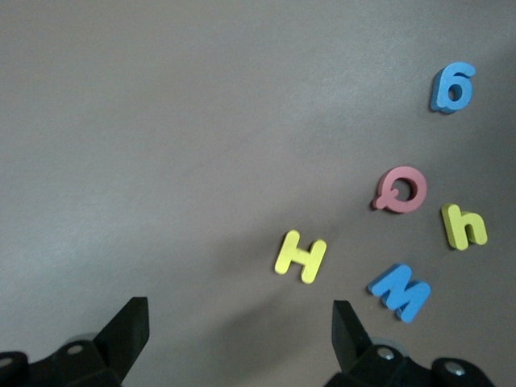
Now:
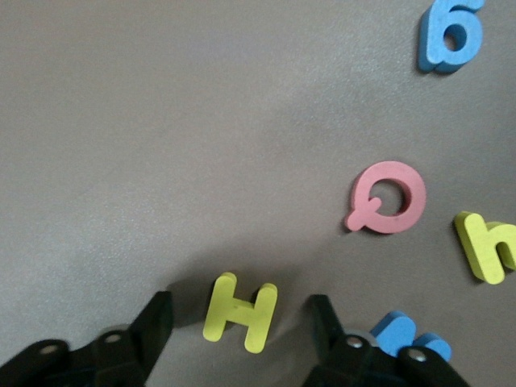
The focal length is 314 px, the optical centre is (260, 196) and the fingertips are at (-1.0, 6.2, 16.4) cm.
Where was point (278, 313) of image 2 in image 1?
[324, 259]
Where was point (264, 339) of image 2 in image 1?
[315, 274]
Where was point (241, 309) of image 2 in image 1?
[302, 254]
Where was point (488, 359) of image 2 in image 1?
[451, 298]
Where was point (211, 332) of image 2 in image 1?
[280, 267]
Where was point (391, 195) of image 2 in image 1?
[404, 188]
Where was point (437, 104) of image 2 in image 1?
[439, 132]
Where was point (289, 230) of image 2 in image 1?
[336, 205]
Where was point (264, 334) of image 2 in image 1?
[315, 270]
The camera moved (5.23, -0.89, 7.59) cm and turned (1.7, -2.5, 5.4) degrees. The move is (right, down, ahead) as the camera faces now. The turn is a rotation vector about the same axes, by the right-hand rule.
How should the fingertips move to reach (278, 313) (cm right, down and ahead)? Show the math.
Same point in image 1: (324, 259)
Lens distortion: small
Corrected for the turn = (324, 259) rotated by (-1.7, 2.5, -5.4) degrees = (345, 262)
Disparity in x = 345 - 278 = 67 px
Pixels from centre = 345 - 260 = 85 px
Depth = (focal length * move right - pixels from centre * move ahead) / disparity = (314 * 5.23 - 85 * 7.59) / 67 = (1642.22 - 645.15) / 67 = 997.07 / 67 = 14.9 cm
Right of the camera = (x - centre x) * depth / focal length = (278 - 260) * 14.9 / 314 = 0.9 cm
Down from the camera = (y - centre y) * depth / focal length = (313 - 196) * 14.9 / 314 = 5.6 cm
Offset = (right, down, depth) - fingertips = (0.9, 5.6, 14.9) - (-1.0, 6.2, 16.4) = (1.9, -0.6, -1.5) cm
If I closed now, would that point be between the fingertips? yes
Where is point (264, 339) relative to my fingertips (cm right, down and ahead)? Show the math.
Same point in image 1: (315, 274)
Lens distortion: small
Corrected for the turn = (315, 274) rotated by (-1.7, 2.5, -5.4) degrees = (337, 278)
Disparity in x = 337 - 264 = 73 px
Pixels from centre = 337 - 260 = 77 px
Depth = (focal length * move right - pixels from centre * move ahead) / disparity = (314 * 5.23 - 77 * 7.59) / 73 = (1642.22 - 584.43) / 73 = 1057.79 / 73 = 14.5 cm
Right of the camera = (x - centre x) * depth / focal length = (264 - 260) * 14.5 / 314 = 0.2 cm
Down from the camera = (y - centre y) * depth / focal length = (339 - 196) * 14.5 / 314 = 6.6 cm
Offset = (right, down, depth) - fingertips = (0.2, 6.6, 14.5) - (-1.0, 6.2, 16.4) = (1.2, 0.4, -1.9) cm
If I closed now, would that point be between the fingertips? yes
